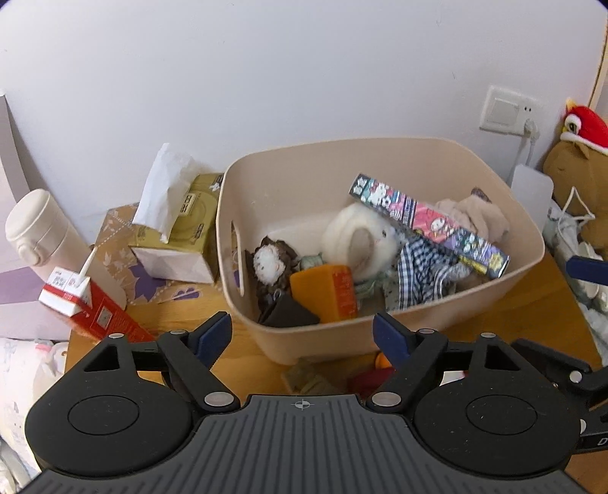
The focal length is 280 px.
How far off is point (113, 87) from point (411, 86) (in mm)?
382

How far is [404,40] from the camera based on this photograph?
0.852 ft

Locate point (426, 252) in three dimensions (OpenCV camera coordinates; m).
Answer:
(0.103, 0.002, 0.222)

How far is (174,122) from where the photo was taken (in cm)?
30.5

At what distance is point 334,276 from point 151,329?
194 mm

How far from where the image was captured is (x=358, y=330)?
0.535ft

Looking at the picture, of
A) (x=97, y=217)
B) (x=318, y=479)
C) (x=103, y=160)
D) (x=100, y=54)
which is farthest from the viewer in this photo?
(x=97, y=217)

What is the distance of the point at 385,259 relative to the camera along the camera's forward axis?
0.770 ft

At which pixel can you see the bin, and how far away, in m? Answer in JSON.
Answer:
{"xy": [342, 338], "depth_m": 0.170}

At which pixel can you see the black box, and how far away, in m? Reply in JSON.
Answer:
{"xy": [289, 313], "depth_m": 0.202}

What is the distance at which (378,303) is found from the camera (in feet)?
0.817

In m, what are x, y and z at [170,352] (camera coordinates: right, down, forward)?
(-0.043, 0.033, 0.080)

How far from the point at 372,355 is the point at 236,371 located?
0.402 feet

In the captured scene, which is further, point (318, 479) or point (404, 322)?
point (404, 322)

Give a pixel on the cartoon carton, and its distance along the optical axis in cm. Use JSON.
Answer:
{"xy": [429, 224], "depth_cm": 20.4}

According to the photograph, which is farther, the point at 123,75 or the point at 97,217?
the point at 97,217

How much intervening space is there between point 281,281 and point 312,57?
250mm

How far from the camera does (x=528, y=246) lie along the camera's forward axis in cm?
20.0

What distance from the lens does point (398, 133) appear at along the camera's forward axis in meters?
0.367

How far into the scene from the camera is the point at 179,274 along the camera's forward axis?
281 mm
